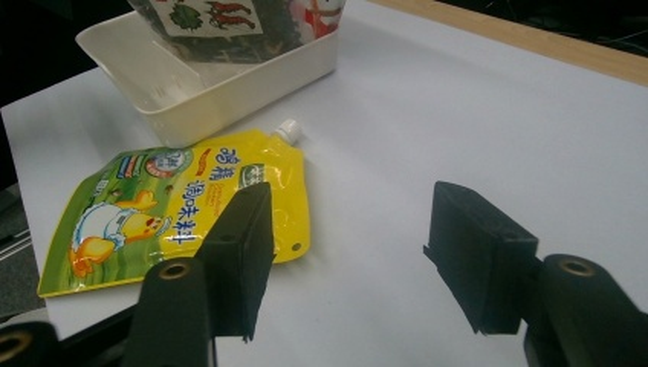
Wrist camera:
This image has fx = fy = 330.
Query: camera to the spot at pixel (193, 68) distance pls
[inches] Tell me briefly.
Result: Maybe 14.5 in.
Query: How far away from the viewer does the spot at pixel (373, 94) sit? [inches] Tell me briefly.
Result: 13.8 in from the camera.
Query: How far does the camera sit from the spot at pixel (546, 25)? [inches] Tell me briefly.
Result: Approximately 64.0 in.
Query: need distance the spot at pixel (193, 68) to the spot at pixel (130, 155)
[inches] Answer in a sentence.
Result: It comes to 4.8 in.
